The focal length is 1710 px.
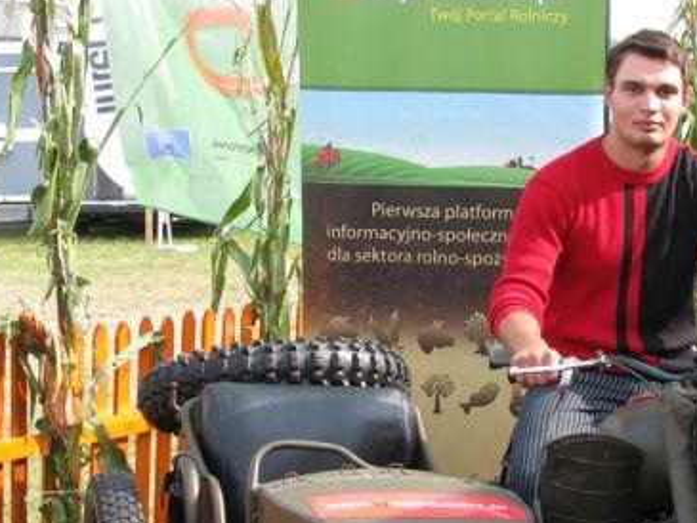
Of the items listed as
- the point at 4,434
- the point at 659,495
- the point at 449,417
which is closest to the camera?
the point at 659,495

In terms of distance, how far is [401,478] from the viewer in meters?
3.85

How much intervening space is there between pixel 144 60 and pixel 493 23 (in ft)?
10.4

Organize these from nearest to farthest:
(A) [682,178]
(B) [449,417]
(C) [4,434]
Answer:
(A) [682,178], (C) [4,434], (B) [449,417]

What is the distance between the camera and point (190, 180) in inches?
433

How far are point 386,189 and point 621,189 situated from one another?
1.90 meters

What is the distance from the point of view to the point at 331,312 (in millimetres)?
6254

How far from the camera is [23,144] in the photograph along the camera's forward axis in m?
22.1

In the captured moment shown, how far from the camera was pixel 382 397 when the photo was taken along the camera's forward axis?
4.62m

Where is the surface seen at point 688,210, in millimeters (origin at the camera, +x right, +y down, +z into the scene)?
(876, -131, 4386)

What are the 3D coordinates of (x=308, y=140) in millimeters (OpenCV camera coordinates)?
(-143, -434, 6205)

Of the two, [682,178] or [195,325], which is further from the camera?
[195,325]

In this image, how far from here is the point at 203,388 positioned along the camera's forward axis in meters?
4.67

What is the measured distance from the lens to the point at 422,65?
6.09m

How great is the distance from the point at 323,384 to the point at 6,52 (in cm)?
1740

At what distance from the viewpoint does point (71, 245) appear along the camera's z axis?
529 cm

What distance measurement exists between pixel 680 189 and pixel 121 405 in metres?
2.16

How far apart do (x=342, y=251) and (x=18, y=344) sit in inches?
56.2

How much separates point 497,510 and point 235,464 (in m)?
0.99

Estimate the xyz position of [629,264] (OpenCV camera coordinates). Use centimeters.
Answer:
(71, 1, 431)

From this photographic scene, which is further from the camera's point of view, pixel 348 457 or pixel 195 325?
pixel 195 325

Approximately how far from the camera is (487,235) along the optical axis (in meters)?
6.13
